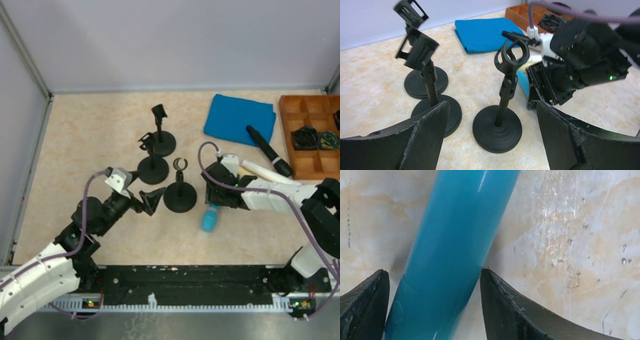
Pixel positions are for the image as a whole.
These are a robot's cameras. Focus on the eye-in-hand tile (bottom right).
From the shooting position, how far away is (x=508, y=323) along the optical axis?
0.302ft

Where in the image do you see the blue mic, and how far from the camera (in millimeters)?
(467, 207), 111 millimeters

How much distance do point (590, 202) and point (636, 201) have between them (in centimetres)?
2.1

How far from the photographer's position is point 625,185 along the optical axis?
143 mm

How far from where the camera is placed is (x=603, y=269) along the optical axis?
156 mm

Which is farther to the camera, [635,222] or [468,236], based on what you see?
[635,222]

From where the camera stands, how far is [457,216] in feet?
0.366

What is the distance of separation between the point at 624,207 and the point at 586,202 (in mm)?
18

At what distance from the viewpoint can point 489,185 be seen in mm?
111

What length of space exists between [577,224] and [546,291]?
0.125 ft

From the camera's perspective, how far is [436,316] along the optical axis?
0.404 feet

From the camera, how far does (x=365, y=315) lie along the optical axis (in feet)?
0.312

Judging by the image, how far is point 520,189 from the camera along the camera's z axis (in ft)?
0.459

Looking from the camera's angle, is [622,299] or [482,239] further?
[622,299]

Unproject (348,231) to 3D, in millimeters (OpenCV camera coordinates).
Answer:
(-75, -12, 141)

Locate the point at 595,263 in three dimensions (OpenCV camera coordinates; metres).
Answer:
(0.052, 0.004, 0.155)

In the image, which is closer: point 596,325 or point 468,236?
point 468,236

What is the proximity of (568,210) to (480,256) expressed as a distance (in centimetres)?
5.2
